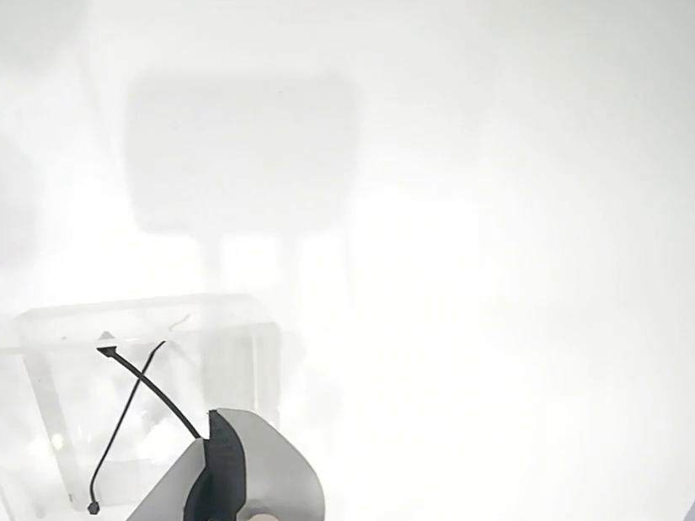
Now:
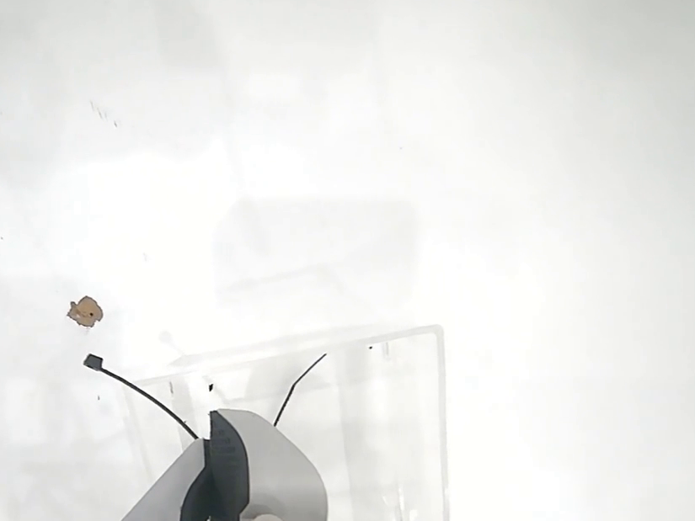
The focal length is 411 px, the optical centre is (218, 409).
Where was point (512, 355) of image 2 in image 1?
[369, 335]
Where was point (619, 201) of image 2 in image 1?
[493, 192]
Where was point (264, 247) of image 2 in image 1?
[123, 196]
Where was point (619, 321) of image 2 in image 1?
[472, 312]
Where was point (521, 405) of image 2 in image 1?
[372, 382]
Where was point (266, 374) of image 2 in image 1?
[126, 334]
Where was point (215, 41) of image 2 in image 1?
out of view
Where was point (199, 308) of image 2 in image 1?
[49, 257]
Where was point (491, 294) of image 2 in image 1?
[356, 273]
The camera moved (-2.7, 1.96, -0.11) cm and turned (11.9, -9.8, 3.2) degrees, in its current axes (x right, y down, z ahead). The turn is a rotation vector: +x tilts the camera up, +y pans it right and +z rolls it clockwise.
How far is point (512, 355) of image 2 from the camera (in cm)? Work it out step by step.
In image 1: (369, 335)
Lens distortion: too large to triangulate
Depth ≈ 14.6 cm
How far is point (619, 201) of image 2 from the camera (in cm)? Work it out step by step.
In image 1: (493, 192)
Lens distortion: too large to triangulate
Depth ≈ 12.7 cm
